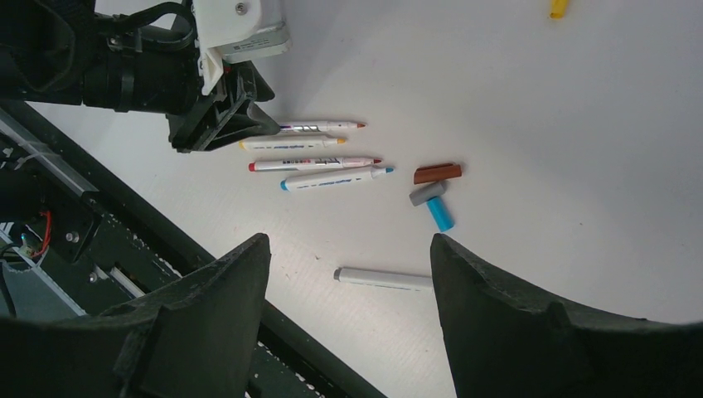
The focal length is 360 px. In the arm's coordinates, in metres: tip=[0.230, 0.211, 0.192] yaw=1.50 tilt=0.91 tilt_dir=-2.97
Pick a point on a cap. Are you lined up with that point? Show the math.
Cap: pixel (435, 203)
Going straight down, the gripper lands at: (411, 214)
Offset right in the image ≈ 0.022 m
Offset up in the image ≈ 0.011 m
Image right, in the arm's axes = (cos(yaw), sin(yaw)) = (cos(1.50), sin(1.50)) = (0.071, 0.997)
Image up, in the arm's axes = (-sin(yaw), cos(yaw)) = (-0.997, 0.071)
Move = offset right × image right + offset up × image up = 0.022 × (0.071, 0.997) + 0.011 × (-0.997, 0.071) = (-0.009, 0.023) m
New position = tip + move = (0.230, 0.211) + (-0.009, 0.023) = (0.221, 0.234) m
Distance to move = √((-0.009)² + 0.023²) = 0.025 m
Lined up (within 0.02 m)? 0.025 ≥ 0.02, so no
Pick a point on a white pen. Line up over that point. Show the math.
White pen: pixel (323, 163)
Going straight down, the gripper lands at: (411, 214)
Offset right in the image ≈ -0.083 m
Offset up in the image ≈ 0.047 m
Image right, in the arm's axes = (cos(yaw), sin(yaw)) = (cos(1.50), sin(1.50)) = (0.071, 0.997)
Image up, in the arm's axes = (-sin(yaw), cos(yaw)) = (-0.997, 0.071)
Move = offset right × image right + offset up × image up = -0.083 × (0.071, 0.997) + 0.047 × (-0.997, 0.071) = (-0.053, -0.079) m
New position = tip + move = (0.230, 0.211) + (-0.053, -0.079) = (0.177, 0.132) m
Distance to move = √((-0.053)² + (-0.079)²) = 0.095 m
Lined up before the move (within 0.02 m)? 0.095 ≥ 0.02, so no
